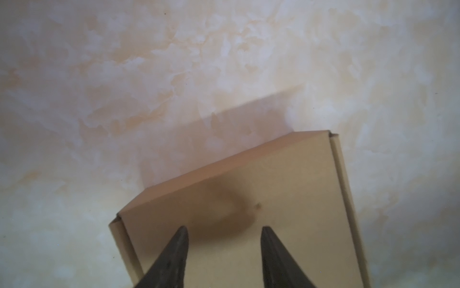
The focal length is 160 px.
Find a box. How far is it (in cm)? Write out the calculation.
Pixel: (280, 185)
Edge pixels: (121, 256), (353, 204)
Size in pixels = √((353 − 121)² + (256 − 204)²) = 238 px
Actual size ≈ 16.0 cm
Depth = focal length × actual size ÷ size in pixels = 160 × 16.0 ÷ 238 = 10.8 cm
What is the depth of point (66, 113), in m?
0.13
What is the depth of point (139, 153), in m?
0.14
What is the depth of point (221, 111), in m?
0.15
